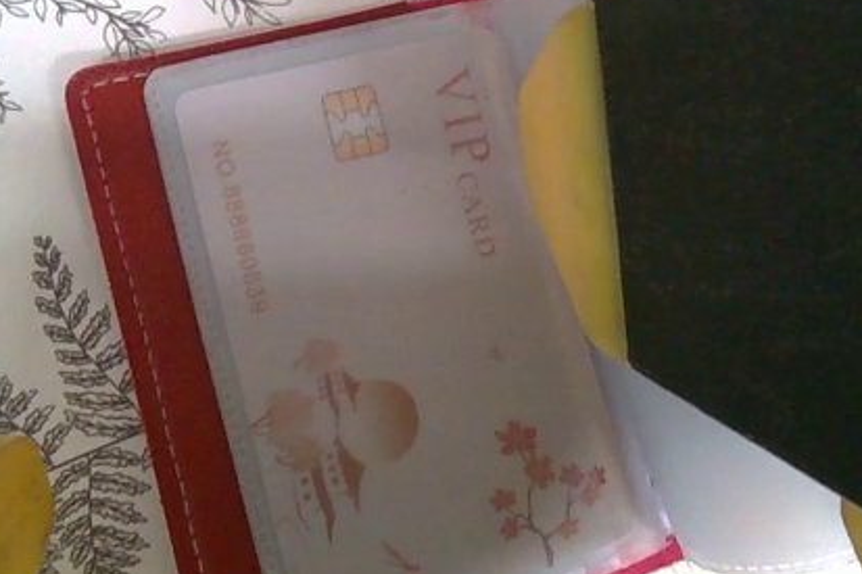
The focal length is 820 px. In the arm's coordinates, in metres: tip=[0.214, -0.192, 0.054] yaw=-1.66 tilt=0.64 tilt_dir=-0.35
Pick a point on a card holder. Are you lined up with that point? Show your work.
Card holder: pixel (126, 297)
Spot straight below the gripper: (405, 424)
Error right in the picture ≈ -0.044 m
Error up in the picture ≈ 0.020 m
Picture right, in the arm's axes = (cos(yaw), sin(yaw)) = (cos(-1.66), sin(-1.66)) = (-0.089, -0.996)
Picture up, in the arm's axes = (-sin(yaw), cos(yaw)) = (0.996, -0.089)
Move = error right * picture right + error up * picture up = -0.044 * (-0.089, -0.996) + 0.020 * (0.996, -0.089) = (0.024, 0.042) m
Goal = tip + move = (0.214, -0.192) + (0.024, 0.042) = (0.238, -0.150) m
Distance to move = sqrt(0.024^2 + 0.042^2) = 0.048 m
Lined up (within 0.02 m)? 0.048 >= 0.02, so no
